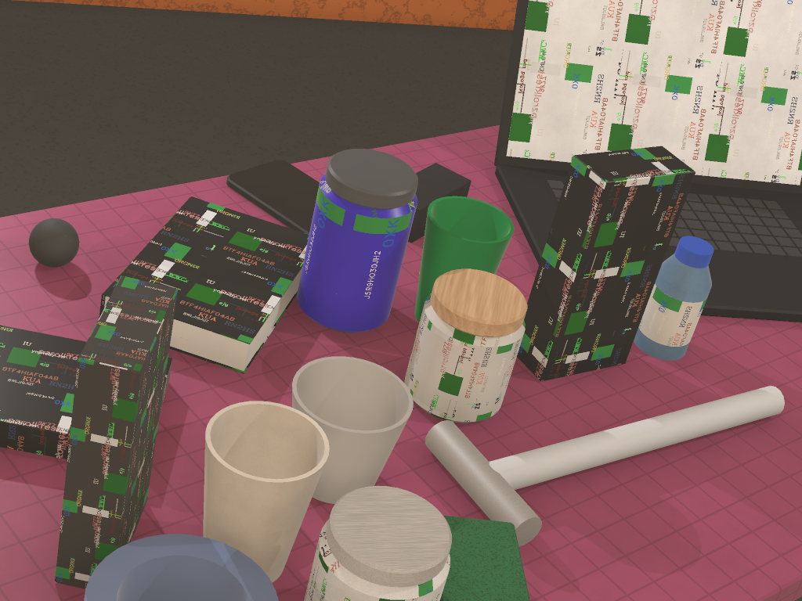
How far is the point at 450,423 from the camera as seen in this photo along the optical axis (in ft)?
3.394

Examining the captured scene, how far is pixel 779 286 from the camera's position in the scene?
134.7cm

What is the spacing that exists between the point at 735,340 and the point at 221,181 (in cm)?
49.6

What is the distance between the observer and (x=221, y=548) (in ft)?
2.780

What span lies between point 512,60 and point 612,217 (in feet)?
1.271

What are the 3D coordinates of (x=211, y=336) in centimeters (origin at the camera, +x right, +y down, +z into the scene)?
(-14.4, 2.7, 106.9)

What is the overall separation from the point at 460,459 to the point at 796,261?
54.6cm

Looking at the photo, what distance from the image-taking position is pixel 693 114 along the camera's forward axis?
4.849ft

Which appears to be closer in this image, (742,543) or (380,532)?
(380,532)

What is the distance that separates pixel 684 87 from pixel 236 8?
237.7 cm

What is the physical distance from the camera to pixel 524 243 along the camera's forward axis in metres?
1.336

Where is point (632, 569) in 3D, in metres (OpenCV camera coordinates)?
(0.162, 0.189, 0.983)

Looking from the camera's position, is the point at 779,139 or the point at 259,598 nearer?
the point at 259,598

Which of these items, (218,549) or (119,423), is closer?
(119,423)

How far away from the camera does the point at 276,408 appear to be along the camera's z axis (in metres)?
0.889

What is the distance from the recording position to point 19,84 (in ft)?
10.158

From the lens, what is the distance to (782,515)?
1.070 m

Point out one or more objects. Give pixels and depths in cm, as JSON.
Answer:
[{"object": "laptop", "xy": [677, 101], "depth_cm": 147.0}, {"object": "box", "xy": [114, 426], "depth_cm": 79.0}]
